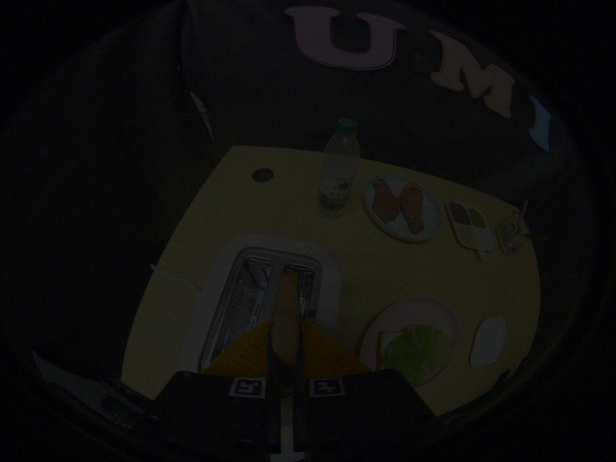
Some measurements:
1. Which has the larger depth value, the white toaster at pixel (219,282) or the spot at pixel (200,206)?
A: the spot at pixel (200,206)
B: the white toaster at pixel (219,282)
A
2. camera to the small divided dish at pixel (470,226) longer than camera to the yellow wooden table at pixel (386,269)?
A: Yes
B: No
A
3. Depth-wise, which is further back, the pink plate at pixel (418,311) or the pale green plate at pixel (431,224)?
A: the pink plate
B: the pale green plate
B
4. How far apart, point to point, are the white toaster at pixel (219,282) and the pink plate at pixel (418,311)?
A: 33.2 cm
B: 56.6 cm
A
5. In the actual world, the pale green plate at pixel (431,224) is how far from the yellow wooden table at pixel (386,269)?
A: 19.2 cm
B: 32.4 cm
A
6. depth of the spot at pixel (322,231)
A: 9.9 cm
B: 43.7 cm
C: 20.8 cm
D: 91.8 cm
B
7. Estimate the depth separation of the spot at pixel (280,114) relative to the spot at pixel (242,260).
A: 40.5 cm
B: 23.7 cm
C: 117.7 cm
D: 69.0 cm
A
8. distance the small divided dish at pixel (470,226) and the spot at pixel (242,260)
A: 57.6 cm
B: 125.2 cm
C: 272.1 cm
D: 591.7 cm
A
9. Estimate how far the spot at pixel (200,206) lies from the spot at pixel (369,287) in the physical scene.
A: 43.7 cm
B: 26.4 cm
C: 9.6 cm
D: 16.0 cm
A
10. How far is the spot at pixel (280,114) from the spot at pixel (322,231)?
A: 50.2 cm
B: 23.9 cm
A
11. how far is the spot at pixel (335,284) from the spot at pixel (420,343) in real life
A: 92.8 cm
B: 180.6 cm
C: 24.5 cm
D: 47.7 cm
C
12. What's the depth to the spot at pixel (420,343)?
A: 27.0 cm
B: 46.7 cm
A
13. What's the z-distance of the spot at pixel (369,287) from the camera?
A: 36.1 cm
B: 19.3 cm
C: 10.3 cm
A
